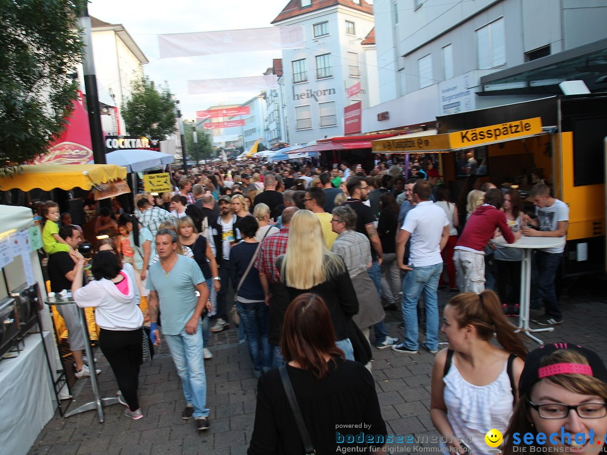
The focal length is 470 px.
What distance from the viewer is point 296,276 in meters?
3.60

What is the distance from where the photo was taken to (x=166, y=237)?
3.95 meters

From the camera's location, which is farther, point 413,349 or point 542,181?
point 542,181

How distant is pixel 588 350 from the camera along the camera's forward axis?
1719mm

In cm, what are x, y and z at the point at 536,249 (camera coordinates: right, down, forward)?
(294, 28, 602)

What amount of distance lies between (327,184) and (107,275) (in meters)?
4.92

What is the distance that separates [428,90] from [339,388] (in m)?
15.6

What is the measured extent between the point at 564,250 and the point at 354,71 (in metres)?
39.4

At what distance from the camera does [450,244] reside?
7.13m

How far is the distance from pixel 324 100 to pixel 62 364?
4131cm

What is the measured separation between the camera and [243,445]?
3.84 m

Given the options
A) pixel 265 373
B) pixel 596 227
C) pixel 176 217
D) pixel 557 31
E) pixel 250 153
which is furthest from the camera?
pixel 250 153

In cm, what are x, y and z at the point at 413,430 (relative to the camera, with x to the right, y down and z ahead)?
(89, 164, 384)

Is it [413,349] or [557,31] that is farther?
[557,31]

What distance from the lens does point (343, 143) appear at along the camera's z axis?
17.1 m

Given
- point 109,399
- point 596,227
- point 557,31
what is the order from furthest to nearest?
point 557,31 > point 596,227 > point 109,399

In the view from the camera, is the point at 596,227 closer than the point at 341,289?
No

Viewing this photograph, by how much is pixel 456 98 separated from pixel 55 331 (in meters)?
12.5

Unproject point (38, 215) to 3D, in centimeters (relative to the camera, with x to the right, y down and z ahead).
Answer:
(-488, -22, 854)

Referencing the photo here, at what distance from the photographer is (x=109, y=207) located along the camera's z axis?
11.4 meters

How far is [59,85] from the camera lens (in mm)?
6961

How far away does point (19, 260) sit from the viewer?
5077mm

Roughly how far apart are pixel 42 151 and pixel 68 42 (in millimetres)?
1654
